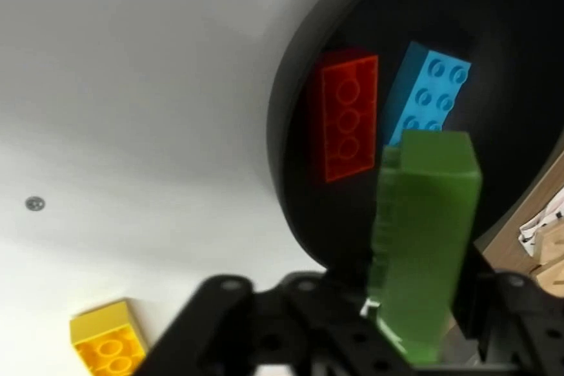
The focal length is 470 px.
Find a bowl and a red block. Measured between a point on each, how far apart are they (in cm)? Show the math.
Bowl: pixel (515, 104), depth ≈ 25.7 cm
Red block: pixel (349, 119), depth ≈ 23.7 cm
Offset across the image ≈ 9.2 cm
Depth offset = 25.7 - 23.7 = 2.0 cm
Distance = sqrt(offset across the image^2 + depth offset^2) = sqrt(9.2^2 + 2.0^2) = 9.4 cm
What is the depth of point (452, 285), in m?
0.143
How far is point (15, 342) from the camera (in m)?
0.253
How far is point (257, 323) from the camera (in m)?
0.109
